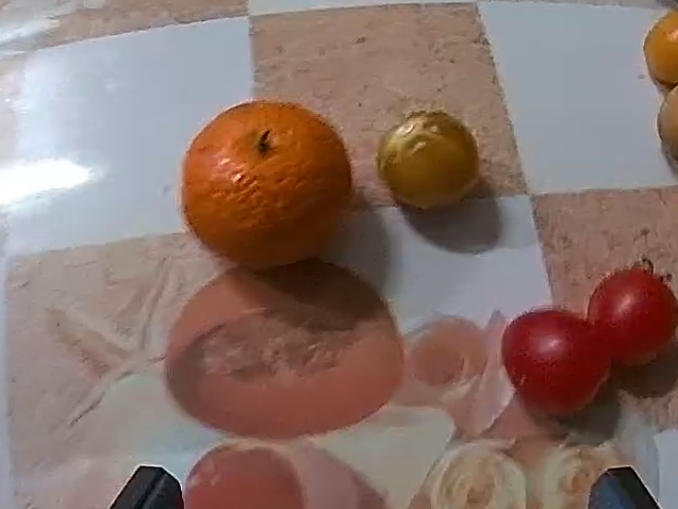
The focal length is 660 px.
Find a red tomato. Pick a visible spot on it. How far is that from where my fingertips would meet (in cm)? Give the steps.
Where the fingertips would meet: pixel (382, 472), depth ~ 13.1 cm
Red tomato: pixel (551, 355), depth ~ 13.3 cm
Forward = object depth - fingertip depth = 13.3 - 13.1 = 0.2 cm
Right of the fingertips ~ 3.5 cm
Down from the fingertips ~ -2.4 cm
Total distance = sqrt(forward**2 + right**2 + down**2) = sqrt(0.2**2 + 3.5**2 + (-2.4)**2) = 4.2 cm
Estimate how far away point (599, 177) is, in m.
0.165
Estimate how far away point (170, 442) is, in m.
0.136
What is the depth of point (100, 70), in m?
0.160
